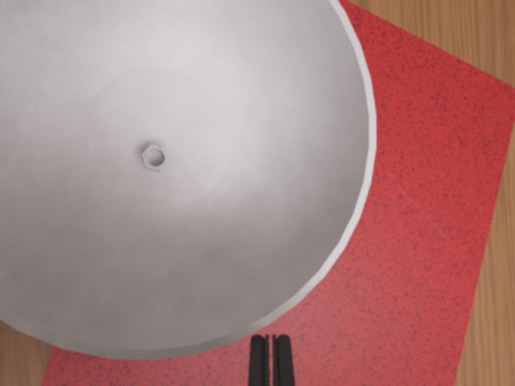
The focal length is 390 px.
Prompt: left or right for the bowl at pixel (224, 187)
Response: Left

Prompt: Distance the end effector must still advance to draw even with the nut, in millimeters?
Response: 42 millimetres

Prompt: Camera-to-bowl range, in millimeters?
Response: 170 millimetres

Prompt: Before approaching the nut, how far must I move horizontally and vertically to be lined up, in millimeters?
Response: Left 44 millimetres, up 64 millimetres

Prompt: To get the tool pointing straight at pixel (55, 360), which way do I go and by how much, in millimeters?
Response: Left 84 millimetres, down 14 millimetres

